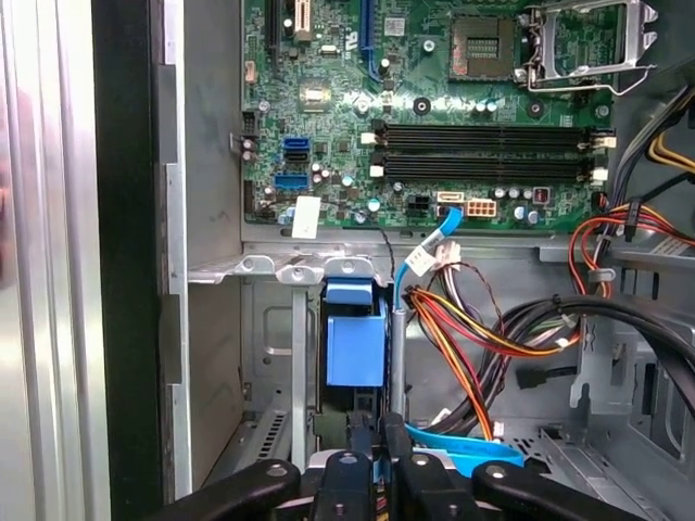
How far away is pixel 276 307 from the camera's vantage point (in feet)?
1.047

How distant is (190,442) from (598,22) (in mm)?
340

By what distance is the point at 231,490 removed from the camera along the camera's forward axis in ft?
0.316

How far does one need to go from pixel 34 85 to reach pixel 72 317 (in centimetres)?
17.2

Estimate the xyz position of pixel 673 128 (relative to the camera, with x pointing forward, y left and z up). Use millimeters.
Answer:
(294, -226, 95)

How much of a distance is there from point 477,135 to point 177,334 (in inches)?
8.93

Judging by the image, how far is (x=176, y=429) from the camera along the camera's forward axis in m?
0.154

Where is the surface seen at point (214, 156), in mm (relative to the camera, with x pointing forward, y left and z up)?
(248, 77, 63)

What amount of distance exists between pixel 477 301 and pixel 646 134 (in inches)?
6.05

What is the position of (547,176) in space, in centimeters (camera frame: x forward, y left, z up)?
(28.6, -13.4, 6.0)

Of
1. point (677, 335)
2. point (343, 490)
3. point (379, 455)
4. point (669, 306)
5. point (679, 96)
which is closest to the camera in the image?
point (343, 490)

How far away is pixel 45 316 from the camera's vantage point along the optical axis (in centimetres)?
32.6

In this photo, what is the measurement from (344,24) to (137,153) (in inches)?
7.99

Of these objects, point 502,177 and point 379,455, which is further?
point 502,177

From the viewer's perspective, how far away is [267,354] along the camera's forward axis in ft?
1.059

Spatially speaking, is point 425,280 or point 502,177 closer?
point 502,177

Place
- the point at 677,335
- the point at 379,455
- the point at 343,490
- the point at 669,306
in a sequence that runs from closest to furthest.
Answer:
1. the point at 343,490
2. the point at 379,455
3. the point at 677,335
4. the point at 669,306

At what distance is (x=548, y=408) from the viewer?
0.322m

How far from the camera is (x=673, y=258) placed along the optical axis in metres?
0.219

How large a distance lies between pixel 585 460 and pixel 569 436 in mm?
28

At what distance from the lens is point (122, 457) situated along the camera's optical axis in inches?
5.85

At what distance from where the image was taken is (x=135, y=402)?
0.147m

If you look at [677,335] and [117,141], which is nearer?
[117,141]
